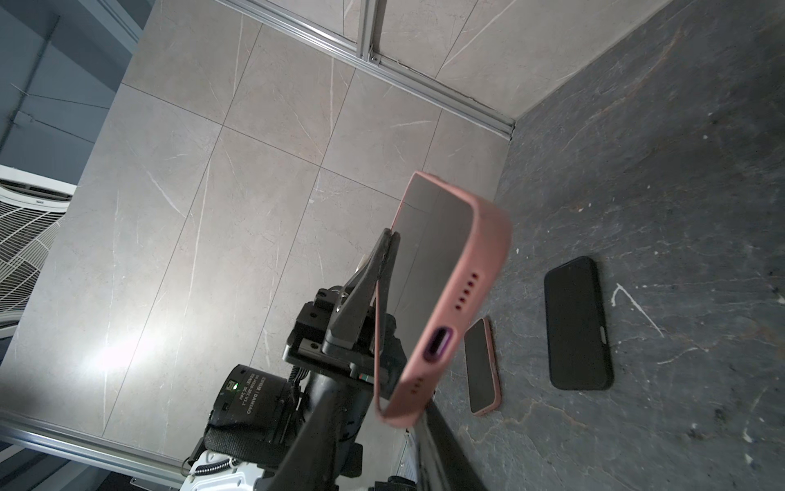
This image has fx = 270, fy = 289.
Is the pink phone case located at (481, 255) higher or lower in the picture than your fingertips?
higher
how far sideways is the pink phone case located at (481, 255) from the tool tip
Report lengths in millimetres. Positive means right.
+26
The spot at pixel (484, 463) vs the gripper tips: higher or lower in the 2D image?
lower
